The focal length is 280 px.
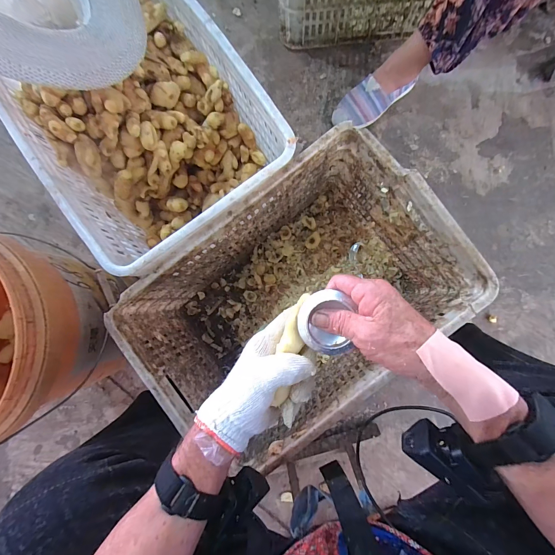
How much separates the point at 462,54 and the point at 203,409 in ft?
2.429

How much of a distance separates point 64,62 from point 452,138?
81.0 centimetres

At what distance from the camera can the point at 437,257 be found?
1.627ft

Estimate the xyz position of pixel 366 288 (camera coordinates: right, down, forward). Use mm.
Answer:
(78, 9, 248)

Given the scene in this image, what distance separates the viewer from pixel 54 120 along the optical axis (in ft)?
1.629

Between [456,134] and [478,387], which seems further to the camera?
[456,134]

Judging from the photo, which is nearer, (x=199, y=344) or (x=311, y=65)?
(x=199, y=344)

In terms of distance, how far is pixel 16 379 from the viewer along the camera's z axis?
0.354m

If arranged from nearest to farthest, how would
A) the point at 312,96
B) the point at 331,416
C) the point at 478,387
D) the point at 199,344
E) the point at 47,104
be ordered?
the point at 478,387 → the point at 331,416 → the point at 47,104 → the point at 199,344 → the point at 312,96

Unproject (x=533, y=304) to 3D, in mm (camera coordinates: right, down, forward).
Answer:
(616, 64, 678)

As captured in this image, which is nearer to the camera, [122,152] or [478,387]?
[478,387]

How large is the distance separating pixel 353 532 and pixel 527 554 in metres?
0.157

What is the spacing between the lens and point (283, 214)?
0.610 meters

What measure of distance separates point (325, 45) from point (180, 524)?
0.983 m

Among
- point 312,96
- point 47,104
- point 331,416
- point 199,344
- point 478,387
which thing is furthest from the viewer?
point 312,96

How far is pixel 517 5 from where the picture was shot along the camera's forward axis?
0.442 meters

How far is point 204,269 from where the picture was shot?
1.880ft

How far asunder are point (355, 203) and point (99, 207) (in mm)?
528

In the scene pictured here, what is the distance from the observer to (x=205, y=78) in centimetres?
55.4

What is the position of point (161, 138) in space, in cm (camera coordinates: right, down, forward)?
(-23.2, -27.7, 56.2)

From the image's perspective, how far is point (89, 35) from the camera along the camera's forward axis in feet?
1.405

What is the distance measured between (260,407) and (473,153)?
80.4cm

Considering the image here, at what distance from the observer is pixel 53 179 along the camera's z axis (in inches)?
17.99
